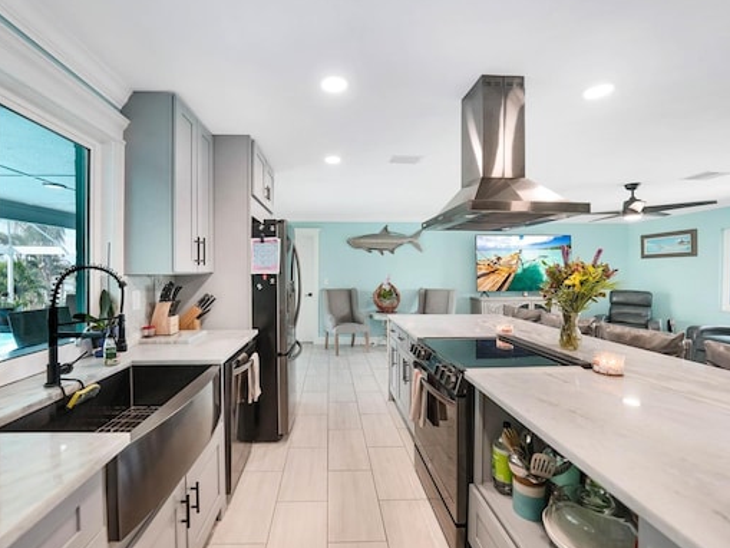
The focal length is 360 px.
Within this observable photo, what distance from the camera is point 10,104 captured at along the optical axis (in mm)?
1428

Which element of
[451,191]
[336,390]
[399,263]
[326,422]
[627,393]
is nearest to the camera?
[627,393]

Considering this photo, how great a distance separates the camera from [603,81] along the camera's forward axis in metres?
2.20

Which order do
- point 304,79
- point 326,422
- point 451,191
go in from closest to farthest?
1. point 304,79
2. point 326,422
3. point 451,191

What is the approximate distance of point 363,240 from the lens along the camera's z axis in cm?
667

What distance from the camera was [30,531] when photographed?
653 mm

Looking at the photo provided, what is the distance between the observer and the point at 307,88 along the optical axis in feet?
7.01

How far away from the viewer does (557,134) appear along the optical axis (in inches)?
118

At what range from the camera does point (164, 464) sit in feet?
3.70

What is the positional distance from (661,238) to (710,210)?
92 cm

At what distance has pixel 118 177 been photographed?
6.79ft

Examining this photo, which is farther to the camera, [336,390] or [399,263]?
[399,263]

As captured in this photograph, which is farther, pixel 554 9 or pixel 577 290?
pixel 577 290

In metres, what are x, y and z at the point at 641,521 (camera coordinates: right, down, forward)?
(0.60, 0.54, 0.81)

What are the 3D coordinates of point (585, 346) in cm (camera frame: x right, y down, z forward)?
(131, 44, 225)

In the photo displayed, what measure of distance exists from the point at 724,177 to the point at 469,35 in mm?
4625

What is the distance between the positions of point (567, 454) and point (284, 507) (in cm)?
169

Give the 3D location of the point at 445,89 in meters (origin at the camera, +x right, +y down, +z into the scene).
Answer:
(0.46, -1.09, 2.22)

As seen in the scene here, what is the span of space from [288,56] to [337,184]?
104 inches

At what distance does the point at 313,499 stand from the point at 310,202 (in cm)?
431

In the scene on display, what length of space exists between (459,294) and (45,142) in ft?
21.7

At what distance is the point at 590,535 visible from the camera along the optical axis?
115 cm
